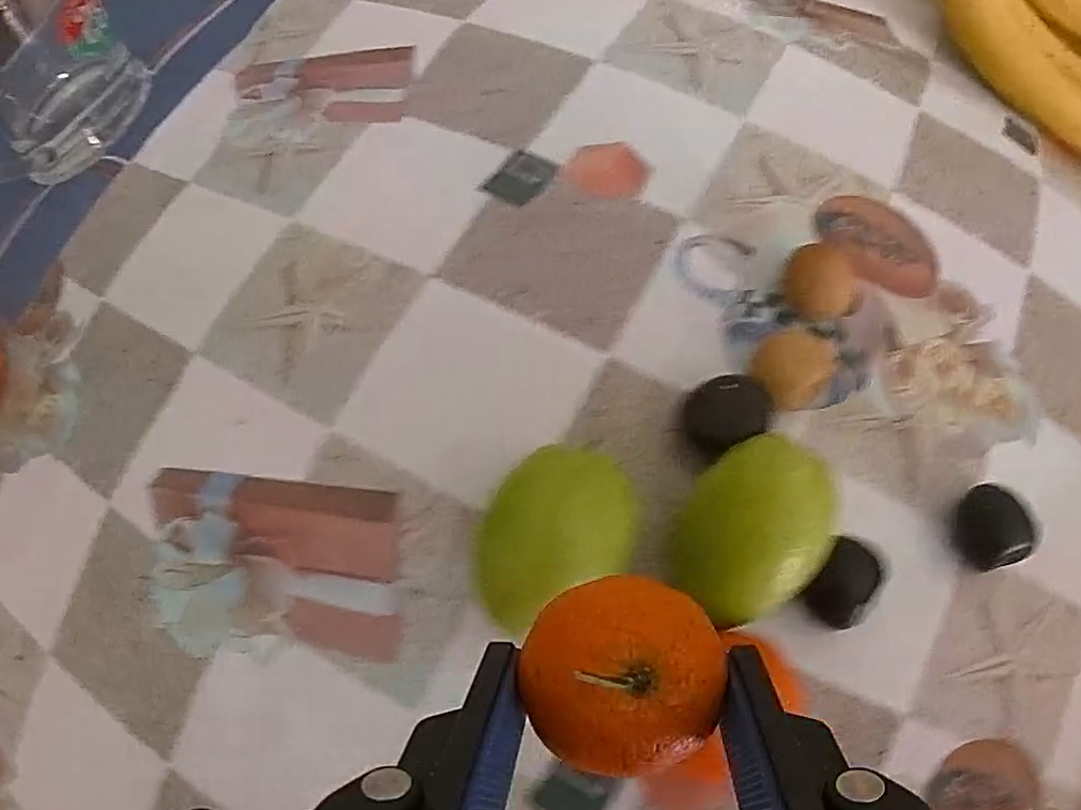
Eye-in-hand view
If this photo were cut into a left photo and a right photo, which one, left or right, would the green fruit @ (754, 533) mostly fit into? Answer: right
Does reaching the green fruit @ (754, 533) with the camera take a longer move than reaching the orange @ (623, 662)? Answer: yes
